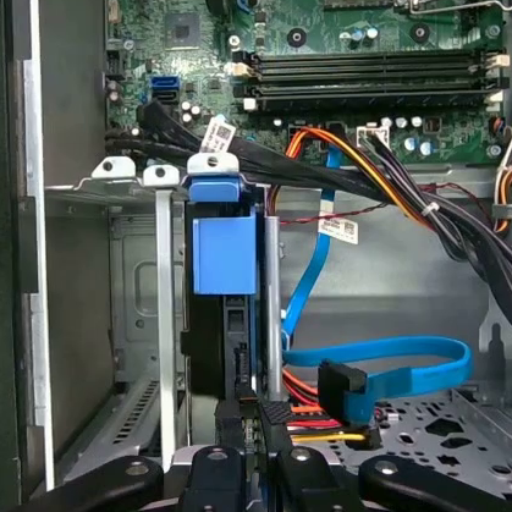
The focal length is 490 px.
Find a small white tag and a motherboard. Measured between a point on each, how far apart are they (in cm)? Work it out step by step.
Small white tag: pixel (342, 230), depth: about 26.0 cm
Motherboard: pixel (277, 36), depth: about 30.2 cm
Gap in the image plane: about 12.5 cm
Depth gap = 30.2 - 26.0 = 4.2 cm
Total distance = sqrt(gap in the image plane^2 + depth gap^2) = sqrt(12.5^2 + 4.2^2) = 13.2 cm
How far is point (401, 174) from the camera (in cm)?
24.8
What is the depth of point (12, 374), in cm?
15.5
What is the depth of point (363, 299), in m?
0.321
